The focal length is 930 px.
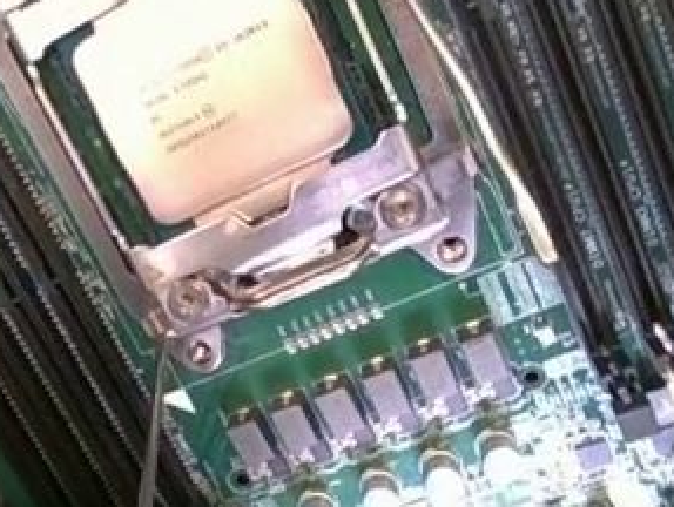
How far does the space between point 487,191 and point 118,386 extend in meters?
0.09

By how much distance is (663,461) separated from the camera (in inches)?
7.85

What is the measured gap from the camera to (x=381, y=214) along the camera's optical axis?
18.0cm

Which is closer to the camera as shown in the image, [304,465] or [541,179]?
[541,179]

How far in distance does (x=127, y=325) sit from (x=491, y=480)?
0.08m

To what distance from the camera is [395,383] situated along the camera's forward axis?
18.9 cm

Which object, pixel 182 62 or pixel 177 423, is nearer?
pixel 182 62

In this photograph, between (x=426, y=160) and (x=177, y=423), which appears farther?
(x=177, y=423)

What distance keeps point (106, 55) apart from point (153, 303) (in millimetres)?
51

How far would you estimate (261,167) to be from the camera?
17.7 centimetres

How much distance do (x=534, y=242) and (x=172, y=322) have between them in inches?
2.86

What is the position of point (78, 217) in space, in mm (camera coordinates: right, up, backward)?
(-53, 8, -188)

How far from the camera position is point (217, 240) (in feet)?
0.59

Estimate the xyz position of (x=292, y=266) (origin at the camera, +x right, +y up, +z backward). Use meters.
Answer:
(-0.009, -0.003, -0.184)

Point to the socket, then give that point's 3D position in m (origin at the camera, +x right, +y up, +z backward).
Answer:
(297,245), at (-0.008, 0.001, -0.181)

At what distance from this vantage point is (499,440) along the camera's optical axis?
0.640 feet

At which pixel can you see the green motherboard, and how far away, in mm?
(313, 343), 194 mm

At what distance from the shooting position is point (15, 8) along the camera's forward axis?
171 mm

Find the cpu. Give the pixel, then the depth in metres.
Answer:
(212, 80), 0.172 metres

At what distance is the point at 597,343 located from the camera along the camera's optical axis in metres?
0.19
